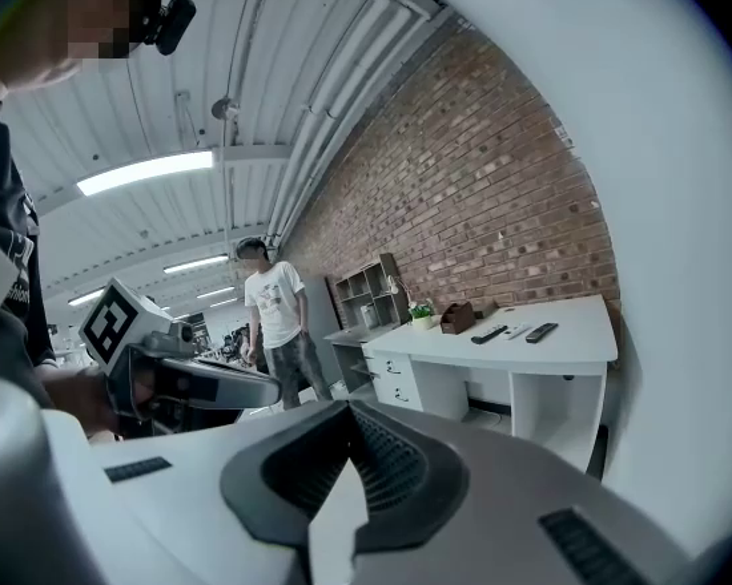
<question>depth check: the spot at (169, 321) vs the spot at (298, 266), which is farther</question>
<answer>spot at (298, 266)</answer>
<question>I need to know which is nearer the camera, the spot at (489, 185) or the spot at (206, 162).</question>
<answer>spot at (489, 185)</answer>
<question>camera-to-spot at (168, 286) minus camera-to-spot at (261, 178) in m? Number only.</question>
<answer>1.00</answer>
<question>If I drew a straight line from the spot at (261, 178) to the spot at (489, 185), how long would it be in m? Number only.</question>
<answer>2.63</answer>
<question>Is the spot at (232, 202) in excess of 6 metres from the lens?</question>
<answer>No.</answer>
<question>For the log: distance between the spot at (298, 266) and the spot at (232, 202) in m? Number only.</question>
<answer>1.58</answer>
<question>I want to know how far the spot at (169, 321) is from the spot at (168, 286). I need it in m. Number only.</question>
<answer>5.26</answer>
